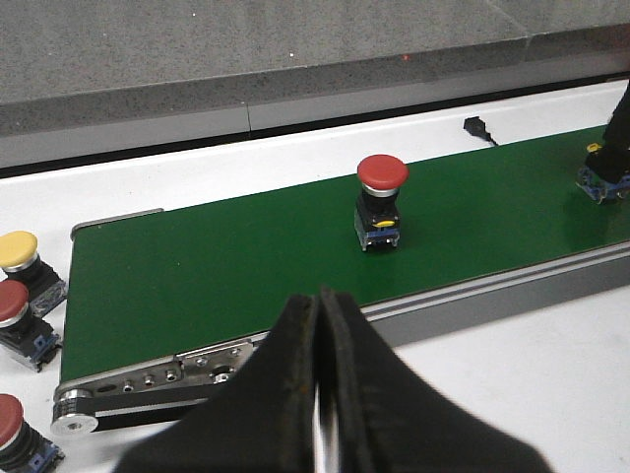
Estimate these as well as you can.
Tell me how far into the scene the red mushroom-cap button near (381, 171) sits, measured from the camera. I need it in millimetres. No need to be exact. Estimated at 348 mm.
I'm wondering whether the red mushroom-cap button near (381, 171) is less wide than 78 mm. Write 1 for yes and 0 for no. 1
